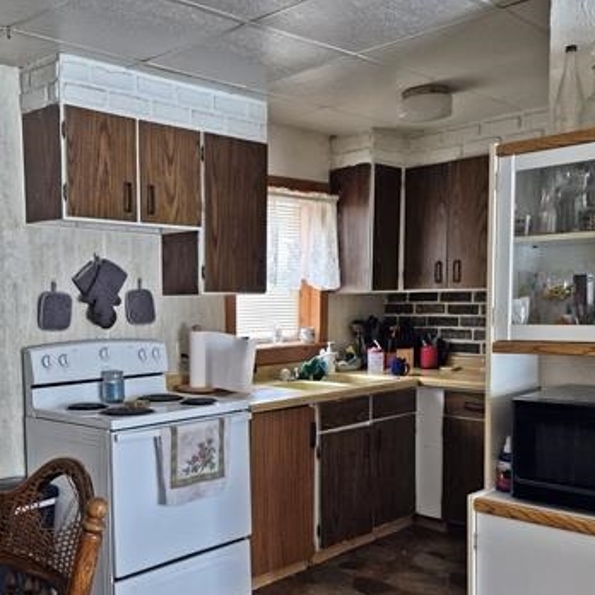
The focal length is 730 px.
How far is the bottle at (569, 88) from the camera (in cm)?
203.8
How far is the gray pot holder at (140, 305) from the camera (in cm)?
358.4
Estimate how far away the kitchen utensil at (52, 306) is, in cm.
333.2
